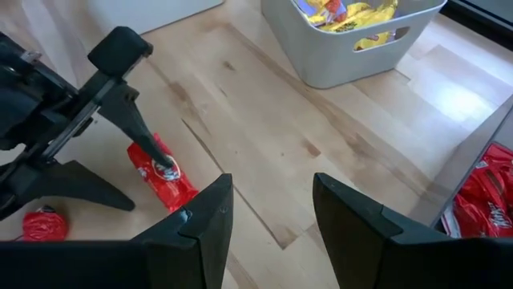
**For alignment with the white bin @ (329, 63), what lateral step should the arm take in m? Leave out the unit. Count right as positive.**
+0.061

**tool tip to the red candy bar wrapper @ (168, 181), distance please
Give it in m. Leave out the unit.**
0.150

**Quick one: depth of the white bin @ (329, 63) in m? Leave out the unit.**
0.253

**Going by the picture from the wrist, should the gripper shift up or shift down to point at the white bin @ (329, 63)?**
up

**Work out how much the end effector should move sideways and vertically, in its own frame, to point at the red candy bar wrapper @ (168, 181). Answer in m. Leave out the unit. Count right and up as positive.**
-0.087, -0.057

